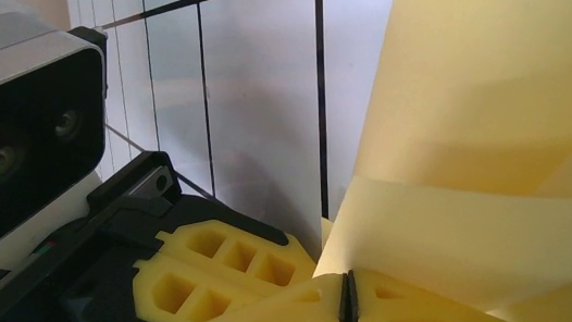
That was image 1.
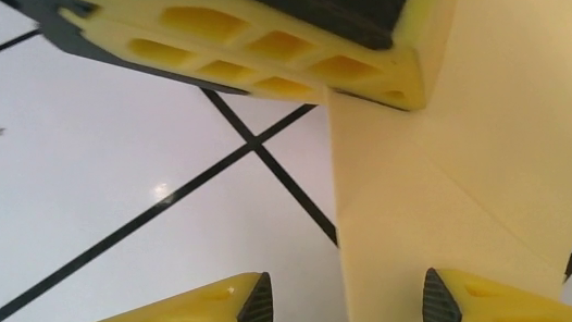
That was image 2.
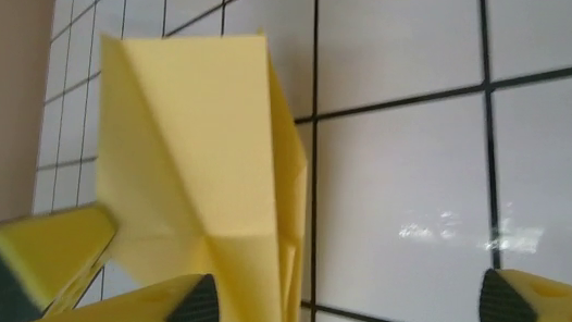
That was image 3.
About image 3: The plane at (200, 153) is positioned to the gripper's left.
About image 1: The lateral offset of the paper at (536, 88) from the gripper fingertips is 29mm right.
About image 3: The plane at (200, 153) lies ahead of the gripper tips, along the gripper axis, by 98mm.
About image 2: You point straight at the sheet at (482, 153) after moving 46mm right and 2mm up.
